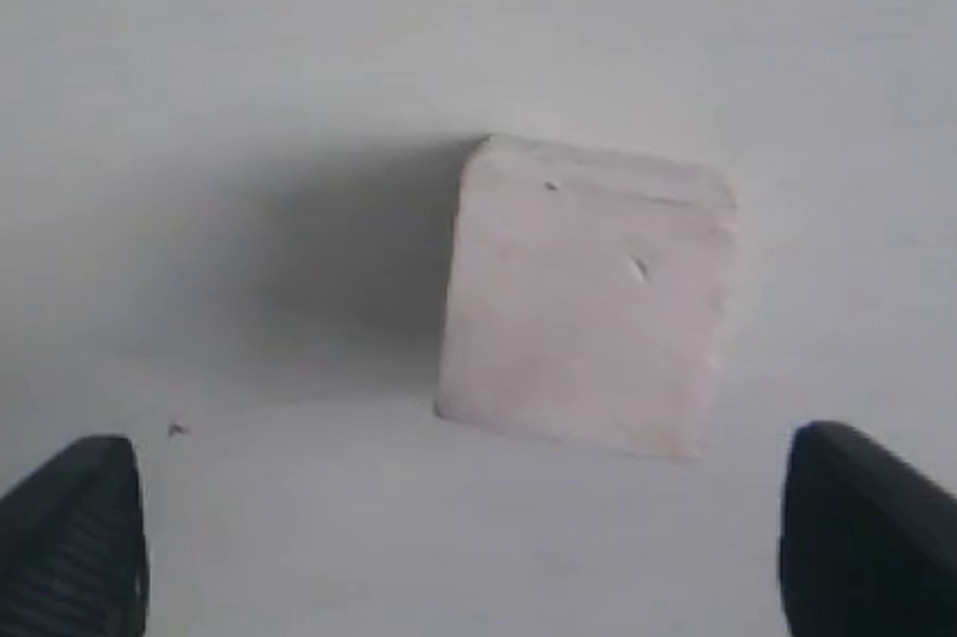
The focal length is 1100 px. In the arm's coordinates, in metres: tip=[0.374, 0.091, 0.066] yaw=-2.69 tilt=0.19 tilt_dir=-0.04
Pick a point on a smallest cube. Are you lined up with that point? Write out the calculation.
Smallest cube: pixel (591, 253)
Going straight down, the gripper lands at: (507, 354)
Gap right in the image ≈ 0.012 m
Gap up in the image ≈ 0.015 m
Image right, in the arm's axes = (cos(yaw), sin(yaw)) = (cos(-2.69), sin(-2.69)) = (-0.900, -0.436)
Image up, in the arm's axes = (-sin(yaw), cos(yaw)) = (0.436, -0.900)
Move = gap right × image right + gap up × image up = 0.012 × (-0.900, -0.436) + 0.015 × (0.436, -0.900) = (-0.004, -0.019) m
Goal = tip + move = (0.374, 0.091) + (-0.004, -0.019) = (0.370, 0.072) m
Length of the move = √((-0.004)² + (-0.019)²) = 0.019 m
Lined up (within 0.02 m)? 0.019 < 0.02, so yes
